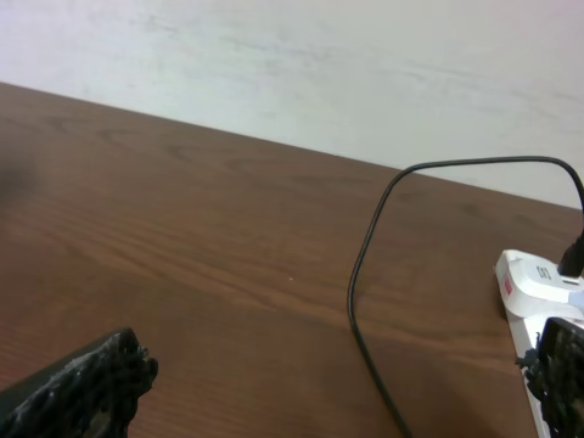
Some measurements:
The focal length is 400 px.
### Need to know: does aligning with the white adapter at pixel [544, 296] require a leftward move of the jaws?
no

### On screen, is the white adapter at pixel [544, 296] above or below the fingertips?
In the image, the white adapter at pixel [544, 296] is above the fingertips.

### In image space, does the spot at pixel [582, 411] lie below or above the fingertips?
The spot at pixel [582, 411] appears below the fingertips in the camera image.

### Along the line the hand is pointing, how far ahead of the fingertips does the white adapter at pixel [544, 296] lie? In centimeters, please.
The white adapter at pixel [544, 296]: 19.3 cm.

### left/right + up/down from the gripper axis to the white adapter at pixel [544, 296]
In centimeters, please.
The gripper should go 17.2 cm to the right and 12.0 cm down.

